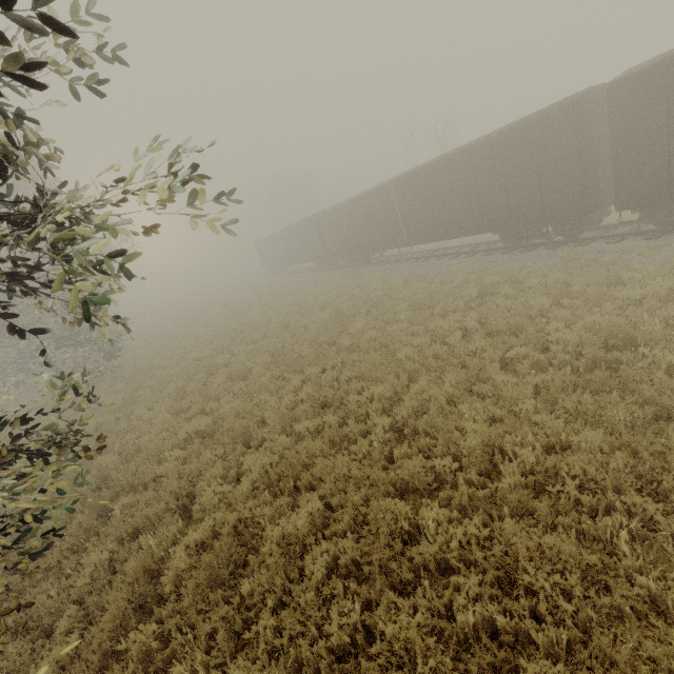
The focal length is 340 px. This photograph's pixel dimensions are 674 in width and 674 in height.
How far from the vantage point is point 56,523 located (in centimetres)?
744

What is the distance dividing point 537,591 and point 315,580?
2.65 meters

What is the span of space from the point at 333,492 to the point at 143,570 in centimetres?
321

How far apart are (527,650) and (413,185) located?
17.9m

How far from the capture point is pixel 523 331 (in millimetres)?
8344

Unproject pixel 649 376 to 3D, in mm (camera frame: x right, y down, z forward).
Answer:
(5577, 705, 6020)

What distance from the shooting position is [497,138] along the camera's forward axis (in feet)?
42.3

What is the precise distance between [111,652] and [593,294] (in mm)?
12000

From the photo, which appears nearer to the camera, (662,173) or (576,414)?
(576,414)

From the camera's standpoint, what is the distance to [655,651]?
3.04 meters

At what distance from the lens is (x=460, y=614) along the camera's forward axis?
137 inches

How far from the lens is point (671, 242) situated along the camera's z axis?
33.3 ft

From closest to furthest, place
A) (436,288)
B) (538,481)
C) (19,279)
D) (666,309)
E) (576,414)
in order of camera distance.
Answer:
1. (19,279)
2. (538,481)
3. (576,414)
4. (666,309)
5. (436,288)

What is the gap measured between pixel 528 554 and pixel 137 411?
13.0 meters

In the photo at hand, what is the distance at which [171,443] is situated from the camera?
923 cm

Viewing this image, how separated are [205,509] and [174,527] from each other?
594 millimetres

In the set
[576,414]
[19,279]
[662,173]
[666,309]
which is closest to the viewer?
[19,279]

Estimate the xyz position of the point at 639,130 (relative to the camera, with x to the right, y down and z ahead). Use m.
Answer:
(8.65, -5.91, 9.62)

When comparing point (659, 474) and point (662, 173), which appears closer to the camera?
point (659, 474)

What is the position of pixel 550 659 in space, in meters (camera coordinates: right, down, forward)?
(1.98, 2.99, 3.12)

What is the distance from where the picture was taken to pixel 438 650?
316 centimetres

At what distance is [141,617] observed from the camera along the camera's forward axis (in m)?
5.11

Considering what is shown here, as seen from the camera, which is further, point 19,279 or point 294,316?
point 294,316
